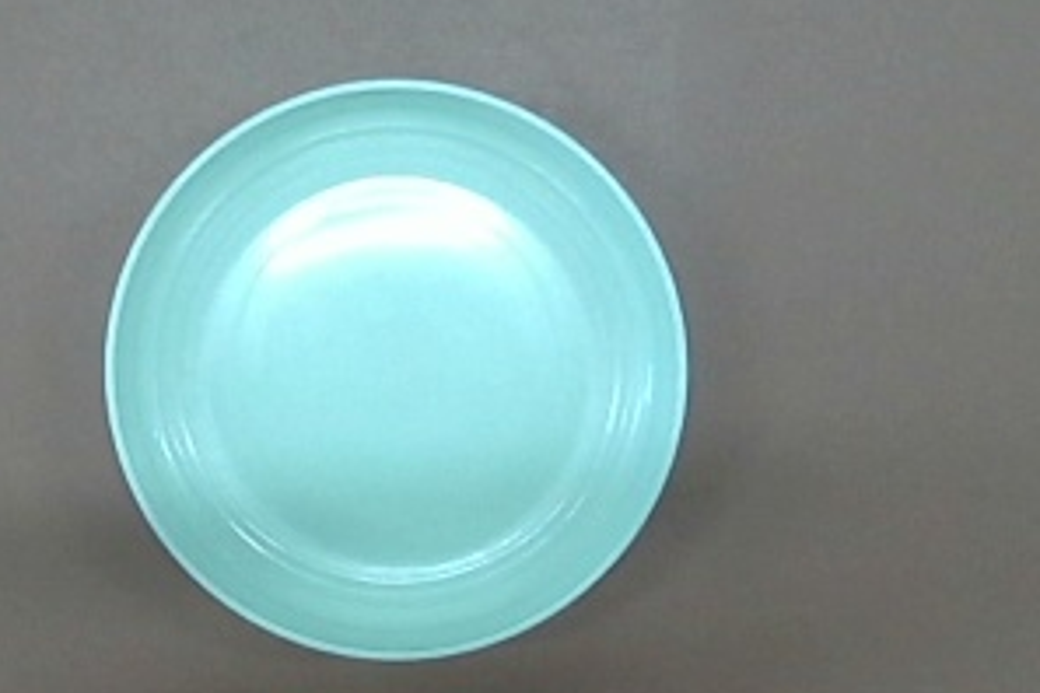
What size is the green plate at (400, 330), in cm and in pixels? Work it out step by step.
True size ≈ 19.7 cm
Edge pixels: (106, 369), (684, 369)
Size in the image = 684 - 106 = 578 px
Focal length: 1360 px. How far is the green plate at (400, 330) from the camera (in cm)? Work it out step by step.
Distance = focal length × true size / size in the image = 1360 × 19.7 / 578 = 46.4 cm
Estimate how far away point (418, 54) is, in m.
0.470
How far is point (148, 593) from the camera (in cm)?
50.0
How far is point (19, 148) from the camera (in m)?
0.475
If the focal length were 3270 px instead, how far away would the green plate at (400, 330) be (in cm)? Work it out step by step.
Distance = focal length × true size / size in the image = 3270 × 19.7 / 578 = 111.5 cm
